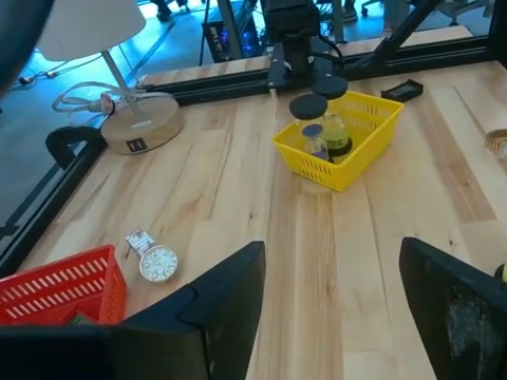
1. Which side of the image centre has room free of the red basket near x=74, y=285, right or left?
Right
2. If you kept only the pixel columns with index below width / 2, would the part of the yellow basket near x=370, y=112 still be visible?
No
